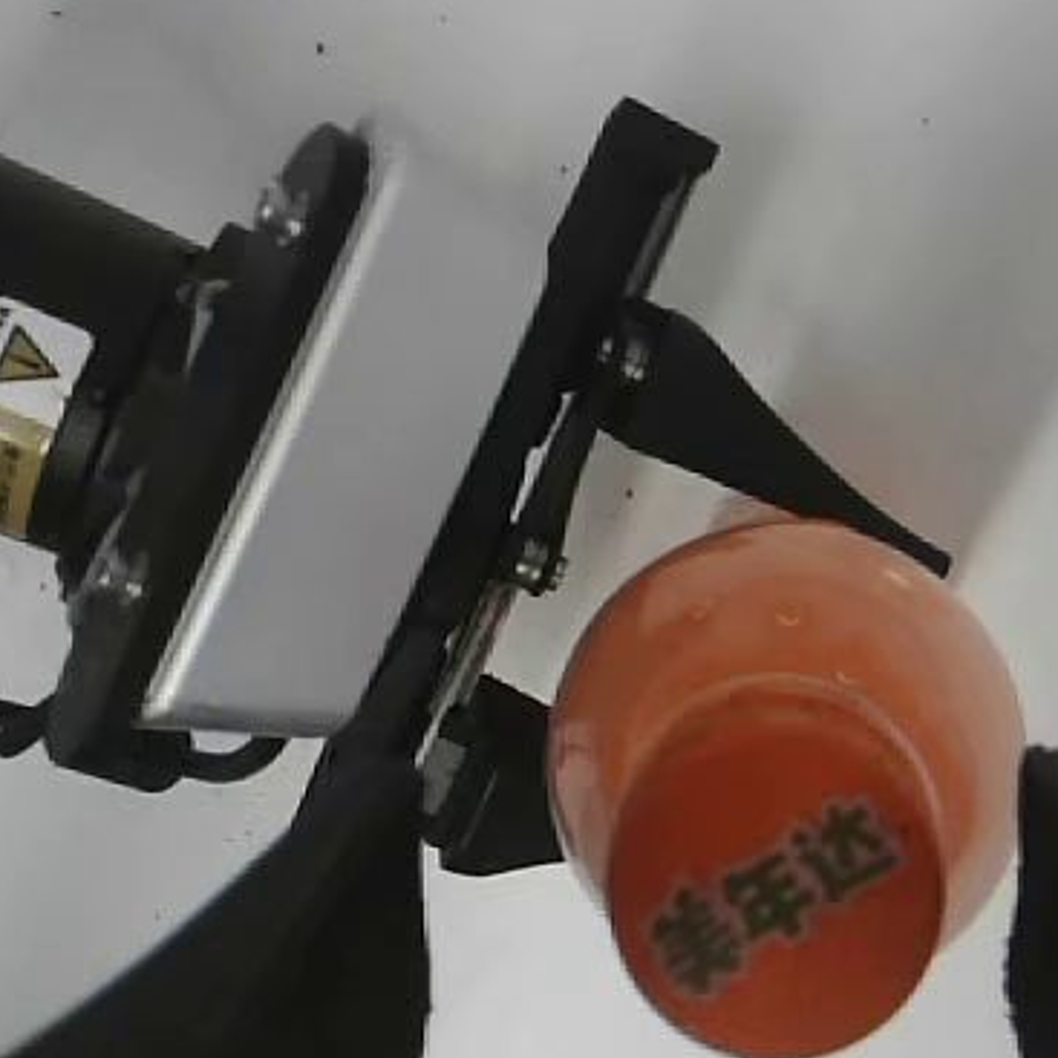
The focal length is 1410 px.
the orange cap measured width = 28 mm.
direct distance the label at pixel (21, 364)–the orange cap at pixel (776, 886) = 151 mm.
the label at pixel (21, 364) distance from viewpoint = 208 mm.
